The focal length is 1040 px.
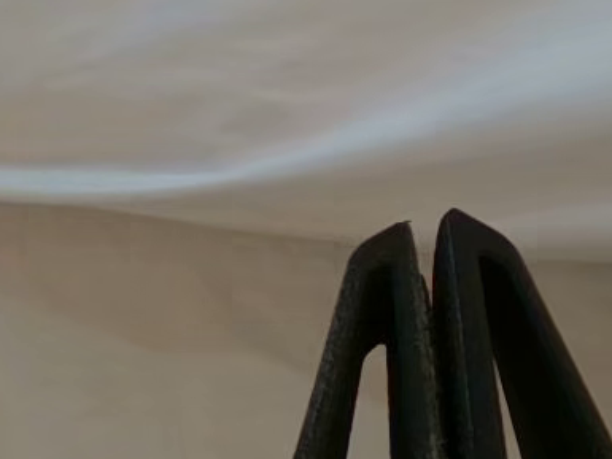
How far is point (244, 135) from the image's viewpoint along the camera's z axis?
34.8cm

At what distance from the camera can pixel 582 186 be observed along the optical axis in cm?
33.7

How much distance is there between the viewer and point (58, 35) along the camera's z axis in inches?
13.61

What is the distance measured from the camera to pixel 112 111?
1.149 ft

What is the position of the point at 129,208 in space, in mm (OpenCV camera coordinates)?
(-60, -7, 361)

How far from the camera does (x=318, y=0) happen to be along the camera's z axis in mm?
341

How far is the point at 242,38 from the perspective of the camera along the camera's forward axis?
1.128 feet

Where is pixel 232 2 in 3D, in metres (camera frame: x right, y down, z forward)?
(-0.023, -0.073, 0.341)

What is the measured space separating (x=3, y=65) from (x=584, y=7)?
0.188 meters

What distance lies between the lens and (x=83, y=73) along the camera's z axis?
347mm

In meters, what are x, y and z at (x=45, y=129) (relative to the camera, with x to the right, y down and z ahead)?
(-0.087, -0.033, 0.354)

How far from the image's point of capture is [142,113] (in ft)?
1.149

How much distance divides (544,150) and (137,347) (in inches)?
7.19

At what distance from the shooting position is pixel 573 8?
328 mm

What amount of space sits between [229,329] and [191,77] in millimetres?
106

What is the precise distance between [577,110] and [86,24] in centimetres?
16.0
